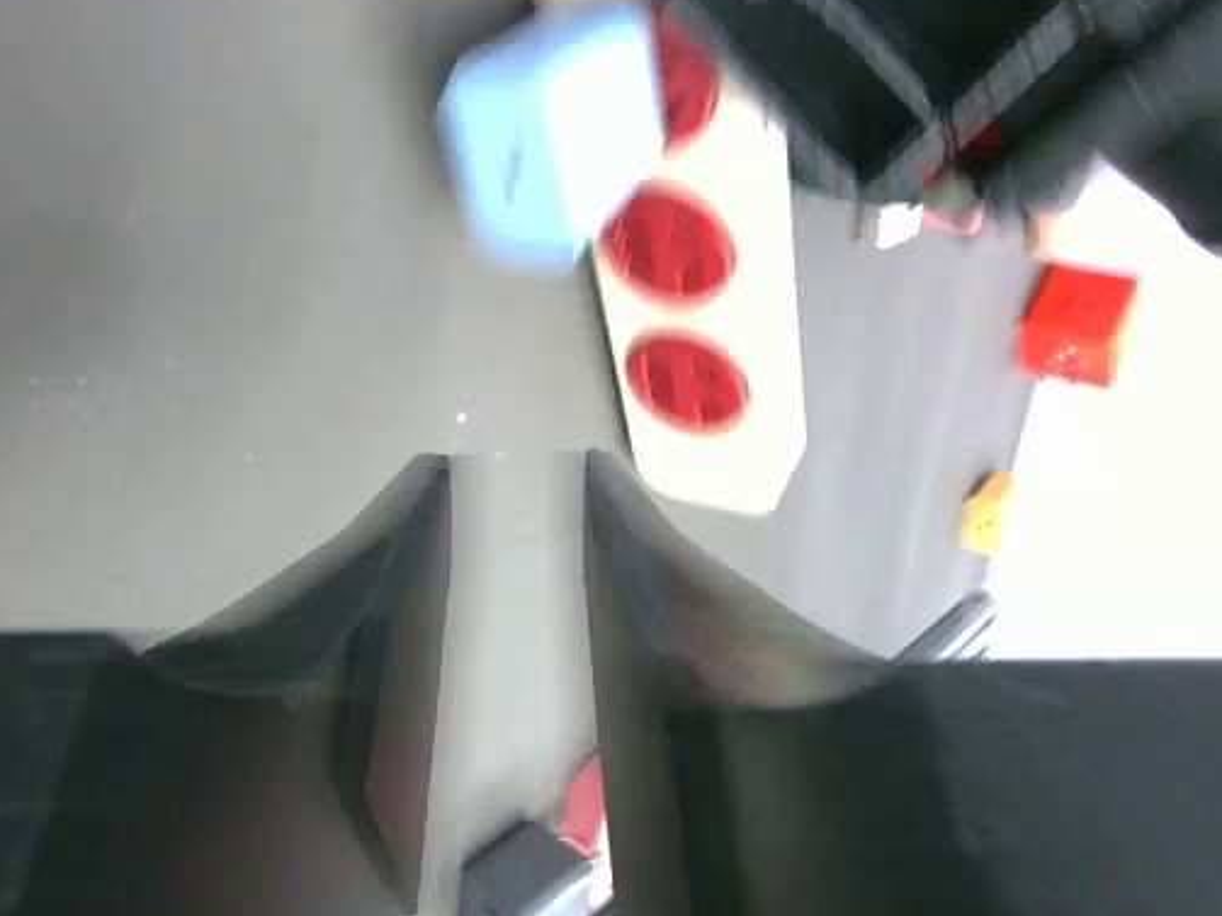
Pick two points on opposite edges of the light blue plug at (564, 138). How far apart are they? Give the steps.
Actual size: about 4.8 cm
Edges: (447, 154), (664, 126)
Apparent size = sqrt((664 - 447)^2 + (154 - 126)^2) = 219 px
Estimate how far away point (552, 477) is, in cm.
28.3
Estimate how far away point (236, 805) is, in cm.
5.3
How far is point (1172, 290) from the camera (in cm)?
71.1
